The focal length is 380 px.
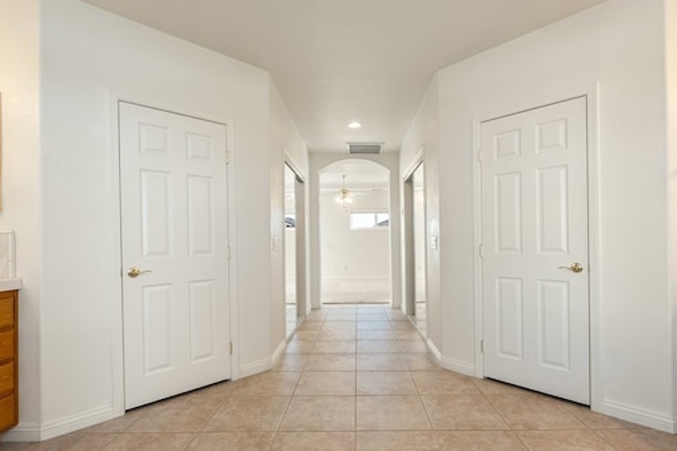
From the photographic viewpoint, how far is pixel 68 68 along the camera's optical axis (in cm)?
242

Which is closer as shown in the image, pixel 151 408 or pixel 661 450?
pixel 661 450

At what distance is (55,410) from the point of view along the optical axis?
7.38 ft

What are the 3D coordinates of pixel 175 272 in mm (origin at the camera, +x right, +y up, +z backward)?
(-1178, -351, -2785)

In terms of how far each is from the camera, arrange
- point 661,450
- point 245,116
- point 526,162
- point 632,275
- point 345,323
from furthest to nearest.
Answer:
point 345,323 → point 245,116 → point 526,162 → point 632,275 → point 661,450

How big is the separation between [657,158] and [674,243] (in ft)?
1.66

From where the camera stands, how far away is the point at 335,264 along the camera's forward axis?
1048cm

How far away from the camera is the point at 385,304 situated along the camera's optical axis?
21.9 feet

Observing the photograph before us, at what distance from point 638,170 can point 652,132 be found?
220 mm

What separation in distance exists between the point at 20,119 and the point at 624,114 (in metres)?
3.59

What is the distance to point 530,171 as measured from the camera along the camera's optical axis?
8.88 ft

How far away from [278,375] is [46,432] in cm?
152

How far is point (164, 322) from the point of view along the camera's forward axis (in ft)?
8.93

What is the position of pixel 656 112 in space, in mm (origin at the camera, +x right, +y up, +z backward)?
(1862, 656, -2177)

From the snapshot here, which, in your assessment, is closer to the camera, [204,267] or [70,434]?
[70,434]

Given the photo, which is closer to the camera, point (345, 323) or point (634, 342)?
point (634, 342)

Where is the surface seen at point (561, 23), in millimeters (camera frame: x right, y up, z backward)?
(1520, 1370, -2589)

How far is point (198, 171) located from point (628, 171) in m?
2.91

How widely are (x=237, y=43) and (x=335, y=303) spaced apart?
192 inches

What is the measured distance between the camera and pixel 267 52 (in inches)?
121

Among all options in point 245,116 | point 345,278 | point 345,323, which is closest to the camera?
point 245,116

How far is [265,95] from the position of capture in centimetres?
340

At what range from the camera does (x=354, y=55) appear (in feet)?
10.2
